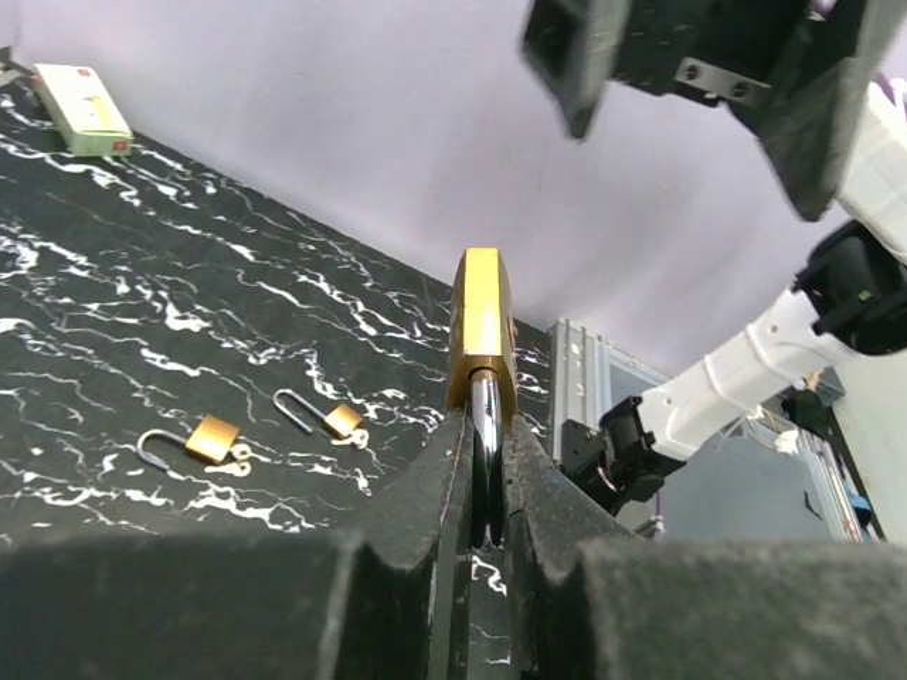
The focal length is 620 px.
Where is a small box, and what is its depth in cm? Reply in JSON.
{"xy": [85, 111], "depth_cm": 64.8}
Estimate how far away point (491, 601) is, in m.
0.570
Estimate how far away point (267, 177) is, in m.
0.768
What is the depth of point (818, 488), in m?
0.991
